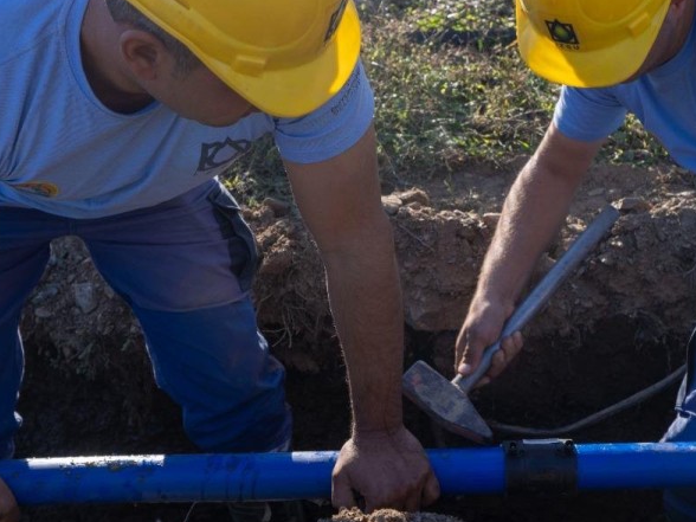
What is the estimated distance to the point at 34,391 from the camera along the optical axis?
3881 millimetres

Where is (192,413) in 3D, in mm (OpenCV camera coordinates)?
(-440, 435, 3297)

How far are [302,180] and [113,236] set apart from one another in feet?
2.43

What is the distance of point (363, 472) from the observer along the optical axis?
8.69 ft

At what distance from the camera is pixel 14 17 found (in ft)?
7.65

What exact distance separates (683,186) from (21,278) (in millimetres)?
2230

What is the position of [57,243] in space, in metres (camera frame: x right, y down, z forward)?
(-0.94, -0.06, 3.79)

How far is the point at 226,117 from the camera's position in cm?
228

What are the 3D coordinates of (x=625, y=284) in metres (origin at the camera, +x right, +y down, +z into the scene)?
(0.89, 0.08, 3.59)

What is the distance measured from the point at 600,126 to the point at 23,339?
200cm

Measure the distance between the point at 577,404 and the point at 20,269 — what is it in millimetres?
1881

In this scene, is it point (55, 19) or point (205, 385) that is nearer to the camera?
point (55, 19)

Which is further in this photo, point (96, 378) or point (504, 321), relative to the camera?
point (96, 378)

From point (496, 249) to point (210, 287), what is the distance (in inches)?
31.0

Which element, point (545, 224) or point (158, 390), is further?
point (158, 390)

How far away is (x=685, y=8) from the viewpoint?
2437mm

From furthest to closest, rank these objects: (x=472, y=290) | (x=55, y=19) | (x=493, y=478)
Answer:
(x=472, y=290), (x=493, y=478), (x=55, y=19)

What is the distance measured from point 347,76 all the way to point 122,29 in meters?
0.45

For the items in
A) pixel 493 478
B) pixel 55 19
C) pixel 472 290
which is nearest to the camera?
pixel 55 19

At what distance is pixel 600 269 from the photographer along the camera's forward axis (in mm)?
3588

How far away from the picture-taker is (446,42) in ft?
16.0

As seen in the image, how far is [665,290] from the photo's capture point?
3.57m

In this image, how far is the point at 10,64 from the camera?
7.60ft
